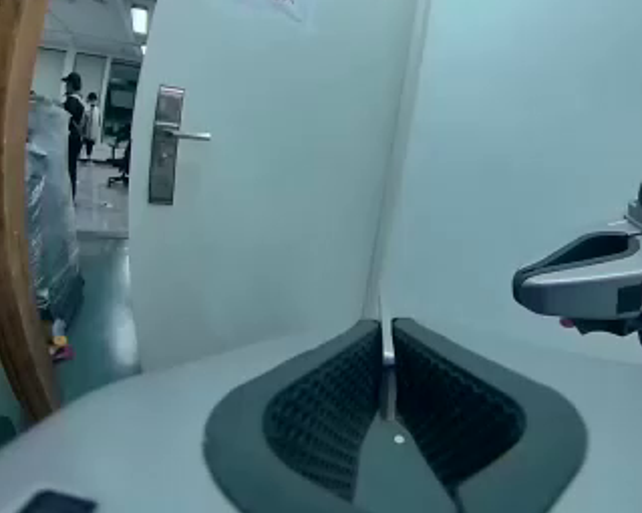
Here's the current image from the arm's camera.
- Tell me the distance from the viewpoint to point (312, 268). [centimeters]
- 120.3 centimeters
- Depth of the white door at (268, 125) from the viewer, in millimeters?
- 917 millimeters
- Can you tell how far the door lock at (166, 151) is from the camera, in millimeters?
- 832 millimeters
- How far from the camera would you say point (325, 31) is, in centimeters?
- 83.7 centimeters
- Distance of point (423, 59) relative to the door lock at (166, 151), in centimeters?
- 93.7 centimeters
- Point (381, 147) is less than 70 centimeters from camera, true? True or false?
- False
